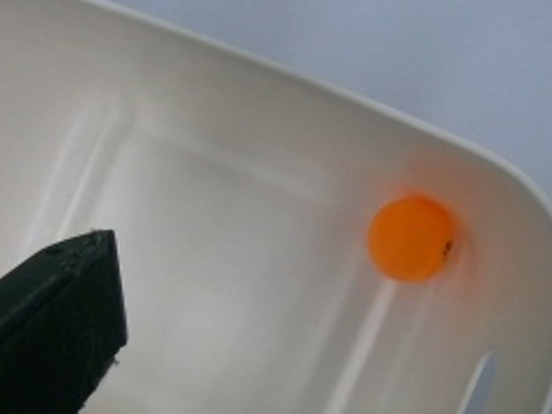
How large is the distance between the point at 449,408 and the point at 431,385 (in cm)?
1.5

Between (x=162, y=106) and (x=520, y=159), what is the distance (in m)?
0.200

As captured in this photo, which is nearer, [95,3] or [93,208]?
[95,3]

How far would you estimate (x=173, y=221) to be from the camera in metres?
0.291

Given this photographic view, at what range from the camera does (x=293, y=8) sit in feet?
0.934

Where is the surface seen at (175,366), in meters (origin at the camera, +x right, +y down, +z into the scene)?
(-0.056, 0.090, 0.287)

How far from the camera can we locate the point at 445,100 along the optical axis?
260 mm

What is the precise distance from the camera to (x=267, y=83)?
15.2 cm

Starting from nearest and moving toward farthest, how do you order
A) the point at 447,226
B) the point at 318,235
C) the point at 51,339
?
the point at 51,339 < the point at 447,226 < the point at 318,235

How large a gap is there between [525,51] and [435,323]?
5.90 inches

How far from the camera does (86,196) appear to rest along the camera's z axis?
0.304 m

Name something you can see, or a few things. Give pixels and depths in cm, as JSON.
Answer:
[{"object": "orange ball", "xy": [415, 240], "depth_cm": 25.3}]

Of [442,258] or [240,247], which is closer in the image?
[442,258]

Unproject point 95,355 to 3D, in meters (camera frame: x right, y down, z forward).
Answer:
(-0.029, 0.024, 0.083)

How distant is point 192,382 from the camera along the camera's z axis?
28.4 cm

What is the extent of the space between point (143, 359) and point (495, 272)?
0.199 metres

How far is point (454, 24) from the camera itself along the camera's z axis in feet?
0.858

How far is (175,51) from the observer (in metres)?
0.159
